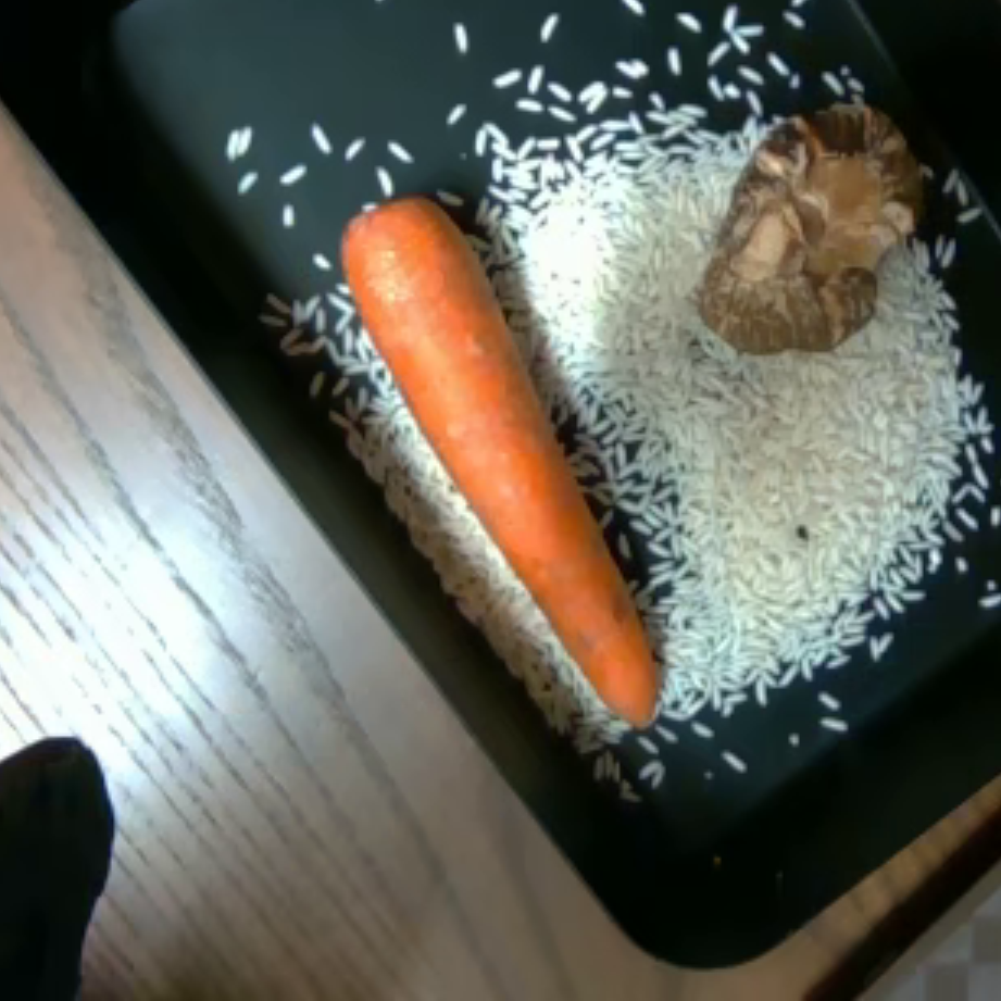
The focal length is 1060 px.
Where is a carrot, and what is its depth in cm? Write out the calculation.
Pixel: (418, 282)
Opposite edges: (382, 206), (607, 702)
Size in the image = sqrt((607 - 382)^2 + (702 - 206)^2) = 545 px
Physical size ≈ 12.5 cm
Depth = focal length * physical size / size in the image = 1060 * 12.5 / 545 = 24.3 cm
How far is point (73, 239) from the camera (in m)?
0.246
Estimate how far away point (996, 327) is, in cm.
27.3
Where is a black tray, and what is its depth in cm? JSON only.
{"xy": [171, 17], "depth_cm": 24.5}
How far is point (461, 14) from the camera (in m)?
0.252
